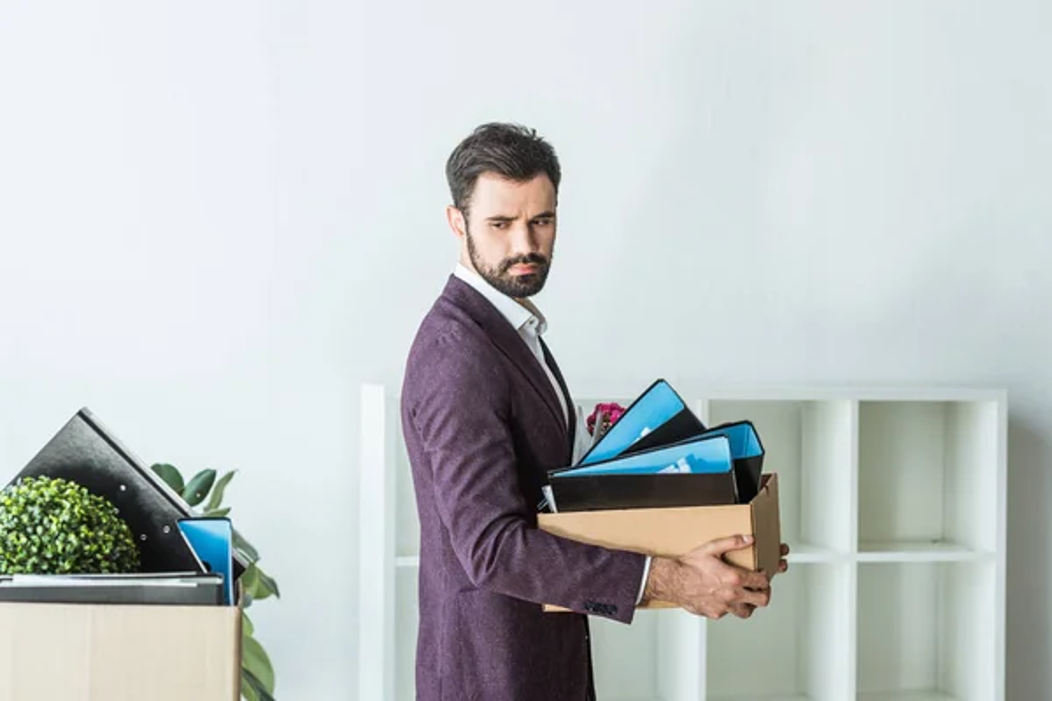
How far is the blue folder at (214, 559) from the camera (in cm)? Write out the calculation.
Edge pixels: (223, 517), (227, 604)
Actual size: about 8.6 cm
Size in pixels = sqrt((227 - 223)^2 + (604 - 517)^2) = 87 px
Focal length: about 1340 px
Distance from the camera = focal length * actual size / size in pixels = 1340 * 8.6 / 87 = 132.5 cm
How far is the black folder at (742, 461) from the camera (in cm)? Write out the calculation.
Edge pixels: (710, 428), (750, 501)
Actual size: about 10.4 cm
Size in pixels = sqrt((750 - 710)^2 + (501 - 428)^2) = 83 px
Distance from the camera = focal length * actual size / size in pixels = 1340 * 10.4 / 83 = 167.9 cm
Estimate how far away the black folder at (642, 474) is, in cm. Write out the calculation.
Edge pixels: (547, 486), (733, 470)
Actual size: about 22.4 cm
Size in pixels = sqrt((733 - 547)^2 + (486 - 470)^2) = 187 px
Distance from the camera = focal length * actual size / size in pixels = 1340 * 22.4 / 187 = 160.5 cm
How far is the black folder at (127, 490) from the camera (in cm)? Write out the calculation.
Edge pixels: (55, 433), (200, 571)
Actual size: about 19.9 cm
Size in pixels = sqrt((200 - 55)^2 + (571 - 433)^2) = 200 px
Distance from the camera = focal length * actual size / size in pixels = 1340 * 19.9 / 200 = 133.3 cm
